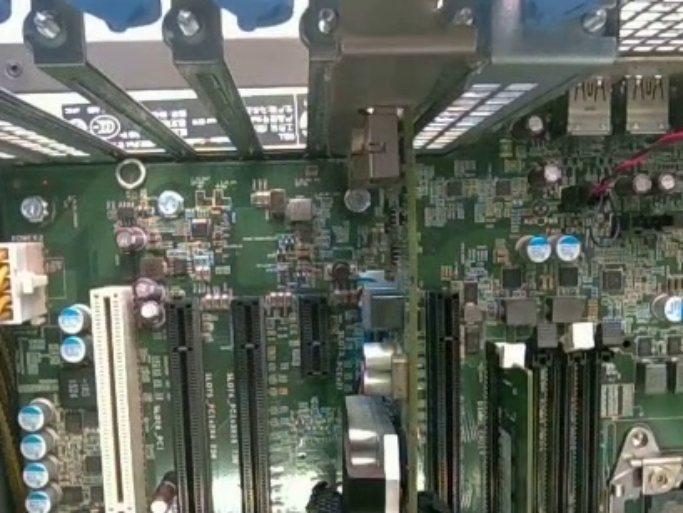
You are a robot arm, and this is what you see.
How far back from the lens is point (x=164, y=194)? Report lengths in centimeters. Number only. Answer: 20.7
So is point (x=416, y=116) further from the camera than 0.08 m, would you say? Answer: Yes.
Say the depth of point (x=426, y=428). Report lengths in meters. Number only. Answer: 0.210
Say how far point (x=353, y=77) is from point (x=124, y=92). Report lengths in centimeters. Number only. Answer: 4.3
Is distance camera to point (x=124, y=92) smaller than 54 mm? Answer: No.
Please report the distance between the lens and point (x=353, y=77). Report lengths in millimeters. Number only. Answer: 113
